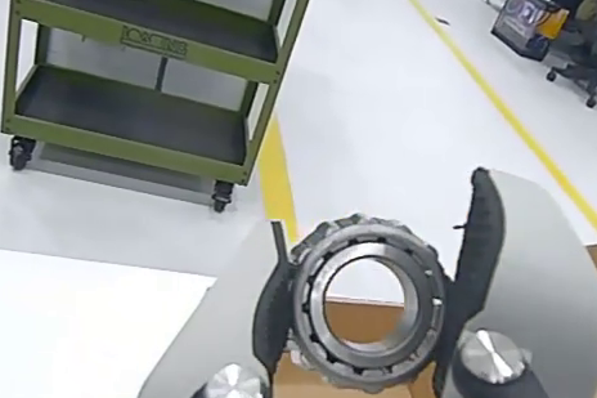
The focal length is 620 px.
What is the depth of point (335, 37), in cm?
303.6
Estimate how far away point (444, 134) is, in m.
2.58
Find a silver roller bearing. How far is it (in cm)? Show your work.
Location: (371, 365)
Opposite edges: (369, 218), (369, 390)
Size in the image = 390 - 218 = 172 px
Physical size ≈ 3.4 cm
Depth = focal length × physical size / size in the image = 620 × 3.4 / 172 = 12.3 cm
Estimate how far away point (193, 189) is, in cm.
173.7
